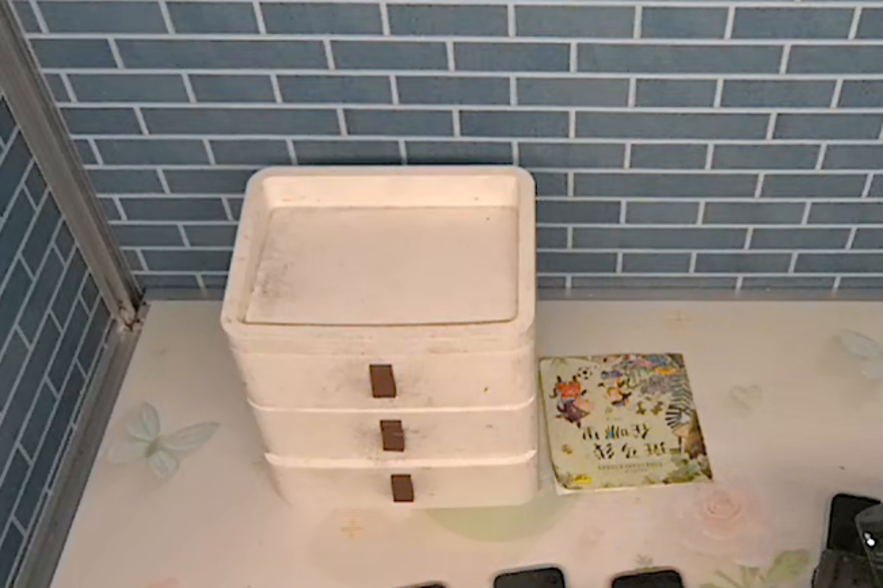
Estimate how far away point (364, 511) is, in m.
1.026
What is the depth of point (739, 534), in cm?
102.0
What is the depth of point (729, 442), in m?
1.106
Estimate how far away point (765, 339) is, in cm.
119.4
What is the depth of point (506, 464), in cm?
98.0
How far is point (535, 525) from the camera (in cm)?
102.7
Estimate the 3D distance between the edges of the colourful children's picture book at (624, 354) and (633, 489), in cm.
17.6
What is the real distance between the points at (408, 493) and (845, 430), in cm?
48.8
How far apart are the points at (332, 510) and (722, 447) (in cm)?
42.5
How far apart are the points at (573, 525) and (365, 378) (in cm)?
27.8
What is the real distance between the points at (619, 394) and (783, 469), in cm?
19.9
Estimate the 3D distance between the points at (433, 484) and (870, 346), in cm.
55.2
